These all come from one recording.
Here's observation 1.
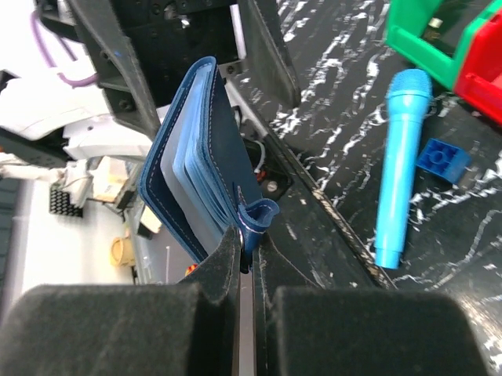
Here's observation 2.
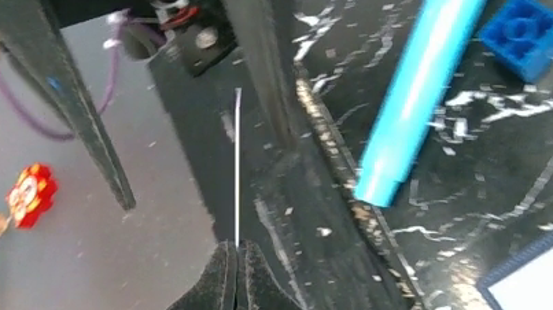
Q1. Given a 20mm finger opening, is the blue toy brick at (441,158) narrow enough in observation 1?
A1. no

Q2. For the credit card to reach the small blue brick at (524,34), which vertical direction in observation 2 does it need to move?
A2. up

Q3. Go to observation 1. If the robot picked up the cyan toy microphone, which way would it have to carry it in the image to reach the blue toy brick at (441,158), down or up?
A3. down

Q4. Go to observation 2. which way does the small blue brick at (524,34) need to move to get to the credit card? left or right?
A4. left

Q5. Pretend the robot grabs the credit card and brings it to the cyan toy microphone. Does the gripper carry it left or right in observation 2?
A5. right

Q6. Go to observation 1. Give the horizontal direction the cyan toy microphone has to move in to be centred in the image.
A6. left

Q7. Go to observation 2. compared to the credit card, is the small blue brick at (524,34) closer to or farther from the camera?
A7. closer

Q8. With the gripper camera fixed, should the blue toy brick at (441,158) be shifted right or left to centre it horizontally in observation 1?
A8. left

